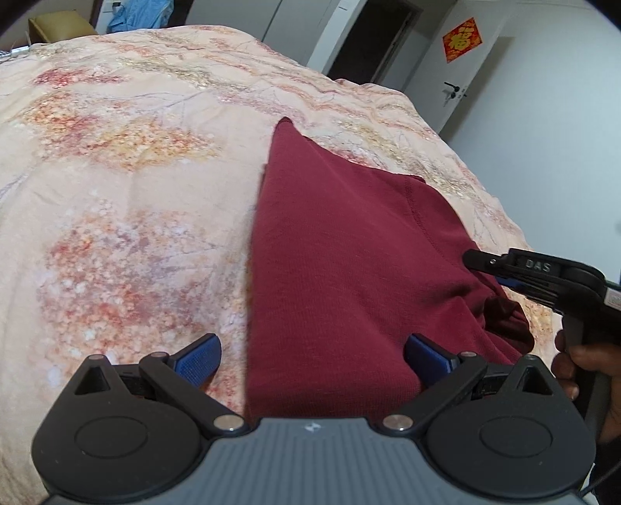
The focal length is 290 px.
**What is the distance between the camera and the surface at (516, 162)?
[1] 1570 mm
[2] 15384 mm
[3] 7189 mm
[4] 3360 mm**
1

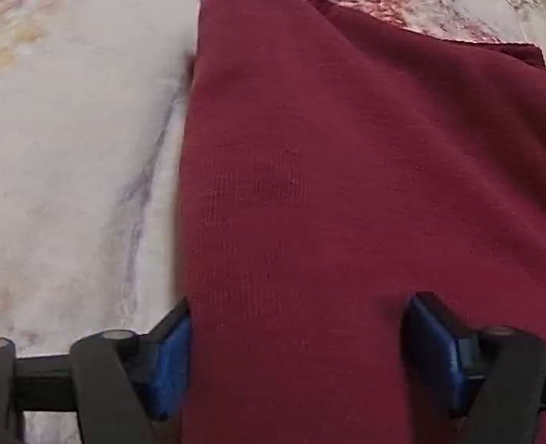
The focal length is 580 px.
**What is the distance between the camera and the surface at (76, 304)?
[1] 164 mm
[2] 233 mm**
1

